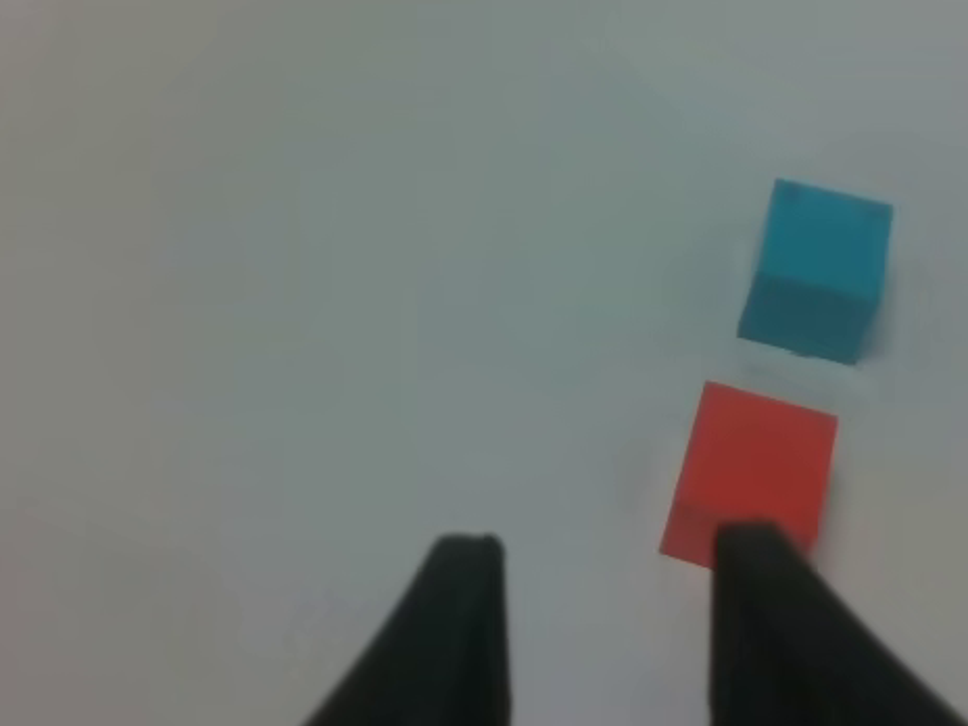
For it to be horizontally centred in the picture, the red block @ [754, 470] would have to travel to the left.
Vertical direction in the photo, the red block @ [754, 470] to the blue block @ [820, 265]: up.
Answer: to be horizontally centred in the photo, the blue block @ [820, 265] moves left.
